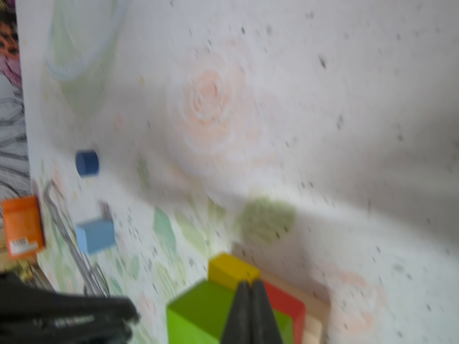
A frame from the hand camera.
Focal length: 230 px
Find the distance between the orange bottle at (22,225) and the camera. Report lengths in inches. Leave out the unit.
17.8
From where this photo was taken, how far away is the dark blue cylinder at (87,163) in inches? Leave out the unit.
11.3
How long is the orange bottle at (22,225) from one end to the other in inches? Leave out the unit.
4.3
